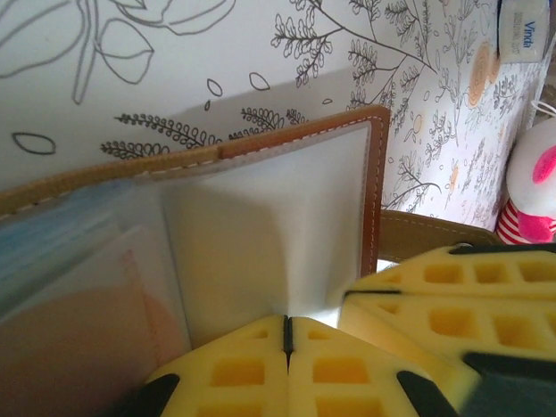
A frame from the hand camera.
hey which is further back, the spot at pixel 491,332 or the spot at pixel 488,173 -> The spot at pixel 488,173 is deeper.
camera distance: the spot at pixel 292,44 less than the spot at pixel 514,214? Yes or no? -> yes
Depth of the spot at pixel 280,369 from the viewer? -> Depth: 6.5 centimetres.
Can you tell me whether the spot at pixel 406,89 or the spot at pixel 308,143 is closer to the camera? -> The closer one is the spot at pixel 308,143.
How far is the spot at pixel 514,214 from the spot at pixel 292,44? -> Approximately 45.6 centimetres.
